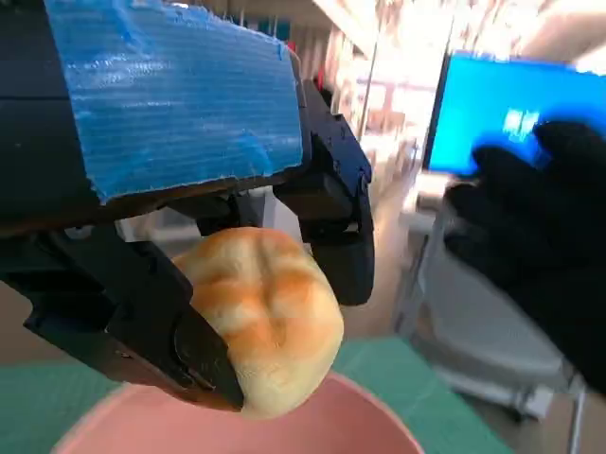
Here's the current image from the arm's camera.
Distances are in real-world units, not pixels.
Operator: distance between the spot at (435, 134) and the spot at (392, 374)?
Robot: 34.0 in
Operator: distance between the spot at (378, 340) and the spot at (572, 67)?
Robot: 41.0 in
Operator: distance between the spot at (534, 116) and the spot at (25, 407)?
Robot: 50.2 in
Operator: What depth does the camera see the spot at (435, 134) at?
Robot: 43.5 in
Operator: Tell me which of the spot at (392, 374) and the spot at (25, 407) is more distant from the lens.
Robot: the spot at (392, 374)
